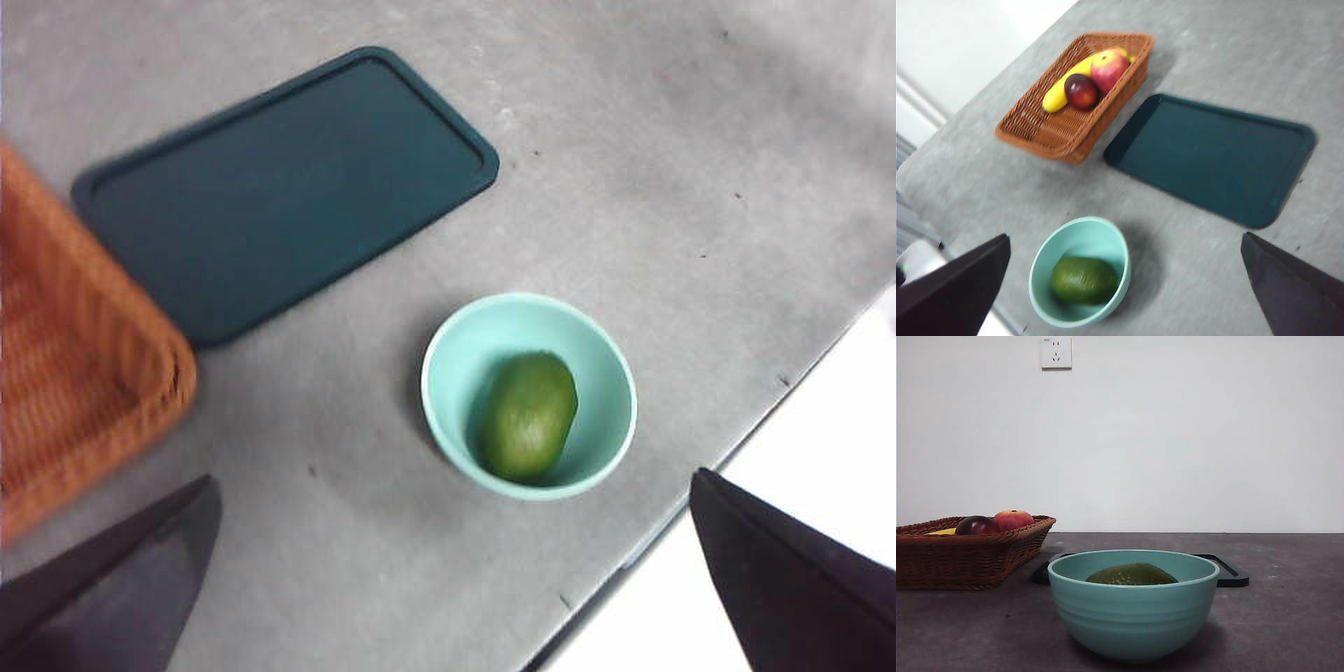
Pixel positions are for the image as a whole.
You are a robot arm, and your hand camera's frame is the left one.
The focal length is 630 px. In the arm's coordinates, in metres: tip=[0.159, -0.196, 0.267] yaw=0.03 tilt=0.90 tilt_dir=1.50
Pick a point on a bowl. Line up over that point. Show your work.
Bowl: at (456, 355)
Going straight down, the gripper lands at: (406, 635)
Offset right in the picture ≈ 0.023 m
Offset up in the picture ≈ 0.149 m
Picture right, in the arm's axes = (cos(yaw), sin(yaw)) = (cos(0.03), sin(0.03)) = (1.000, 0.030)
Picture up, in the arm's axes = (-sin(yaw), cos(yaw)) = (-0.030, 1.000)
Move = offset right · picture right + offset up · picture up = 0.023 · (1.000, 0.030) + 0.149 · (-0.030, 1.000) = (0.019, 0.150) m
New position = tip + move = (0.159, -0.196) + (0.019, 0.150) = (0.178, -0.046) m
Length of the move = √(0.019² + 0.150²) = 0.151 m
Lined up to begin with (within 0.02 m)? 0.151 ≥ 0.02, so no
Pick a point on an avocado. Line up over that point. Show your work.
Avocado: at (526, 415)
Going straight down, the gripper lands at: (406, 635)
Offset right in the picture ≈ 0.060 m
Offset up in the picture ≈ 0.104 m
Picture right, in the arm's axes = (cos(yaw), sin(yaw)) = (cos(0.03), sin(0.03)) = (1.000, 0.030)
Picture up, in the arm's axes = (-sin(yaw), cos(yaw)) = (-0.030, 1.000)
Move = offset right · picture right + offset up · picture up = 0.060 · (1.000, 0.030) + 0.104 · (-0.030, 1.000) = (0.057, 0.106) m
New position = tip + move = (0.159, -0.196) + (0.057, 0.106) = (0.216, -0.090) m
Length of the move = √(0.057² + 0.106²) = 0.120 m
Lined up to begin with (within 0.02 m)? 0.120 ≥ 0.02, so no
